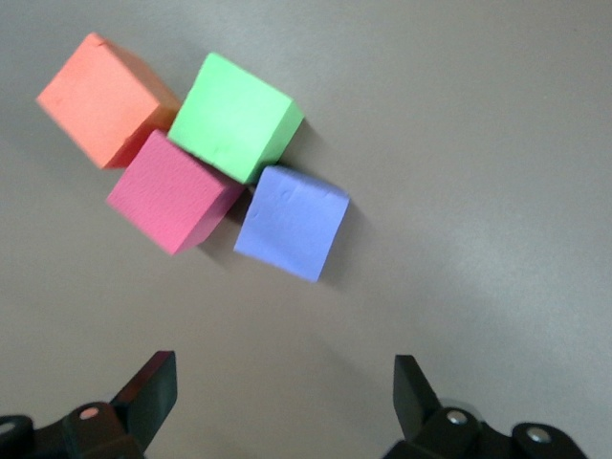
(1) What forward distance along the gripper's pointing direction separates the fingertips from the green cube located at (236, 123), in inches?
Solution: 3.2in
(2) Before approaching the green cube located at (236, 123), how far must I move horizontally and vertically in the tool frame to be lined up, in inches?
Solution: left by 1.4in and up by 4.9in
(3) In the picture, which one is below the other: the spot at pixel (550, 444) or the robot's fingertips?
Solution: the spot at pixel (550, 444)
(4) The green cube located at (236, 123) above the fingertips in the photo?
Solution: yes
